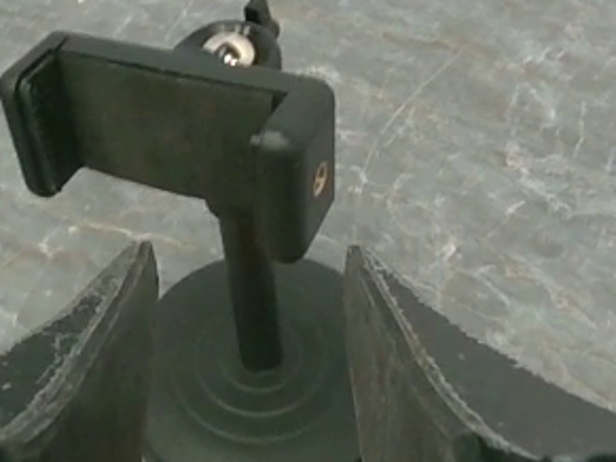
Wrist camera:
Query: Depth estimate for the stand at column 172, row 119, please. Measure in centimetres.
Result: About 18.1 centimetres
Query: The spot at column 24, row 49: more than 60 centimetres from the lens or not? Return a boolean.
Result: False
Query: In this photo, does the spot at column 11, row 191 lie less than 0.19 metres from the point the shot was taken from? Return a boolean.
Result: False
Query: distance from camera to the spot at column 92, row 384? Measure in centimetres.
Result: About 9.0 centimetres
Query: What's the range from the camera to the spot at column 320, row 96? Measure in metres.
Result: About 0.170 metres
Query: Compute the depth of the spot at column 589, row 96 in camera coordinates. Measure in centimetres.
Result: About 44.4 centimetres
